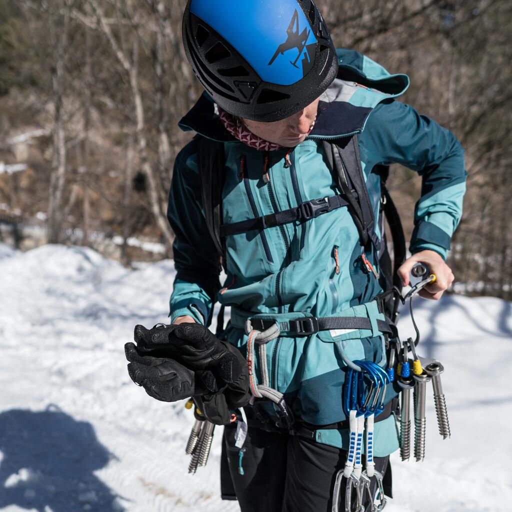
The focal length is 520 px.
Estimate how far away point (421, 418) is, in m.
1.561
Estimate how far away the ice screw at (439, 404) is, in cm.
160.3
